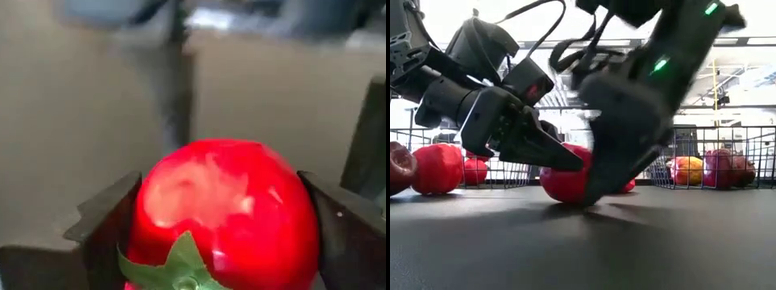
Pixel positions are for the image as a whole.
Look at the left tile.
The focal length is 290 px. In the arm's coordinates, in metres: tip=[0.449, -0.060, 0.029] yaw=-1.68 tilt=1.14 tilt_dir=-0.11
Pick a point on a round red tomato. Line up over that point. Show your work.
Round red tomato: pixel (222, 215)
Spot straight below the gripper: (220, 184)
Error right in the picture ≈ -0.002 m
Error up in the picture ≈ -0.027 m
Picture right, in the arm's axes = (cos(yaw), sin(yaw)) = (cos(-1.68), sin(-1.68)) = (-0.109, -0.994)
Picture up, in the arm's axes = (-sin(yaw), cos(yaw)) = (0.994, -0.109)
Move = error right × picture right + error up × picture up = -0.002 × (-0.109, -0.994) + (-0.027) × (0.994, -0.109) = (-0.027, 0.005) m
Target = tip + move = (0.449, -0.060) + (-0.027, 0.005) = (0.422, -0.055) m
Distance to move = √((-0.027)² + 0.005²) = 0.027 m
Lined up already (within 0.02 m)? 0.027 ≥ 0.02, so no
